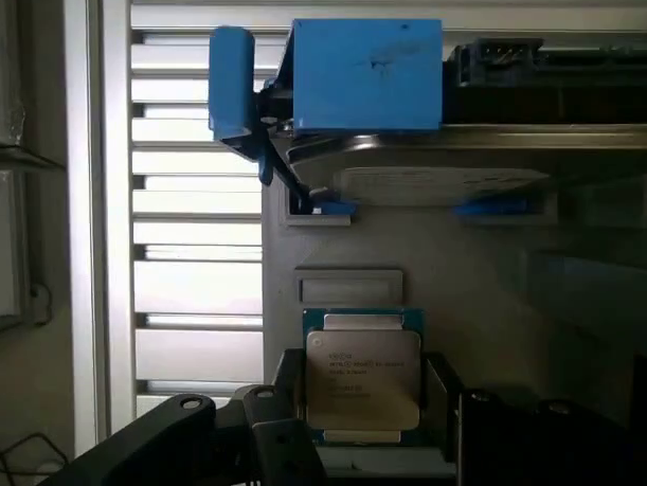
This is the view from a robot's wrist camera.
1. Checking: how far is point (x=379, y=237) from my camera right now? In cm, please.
about 22.6 cm
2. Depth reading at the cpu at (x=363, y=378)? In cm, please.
about 14.1 cm
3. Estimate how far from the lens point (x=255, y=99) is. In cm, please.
about 7.4 cm
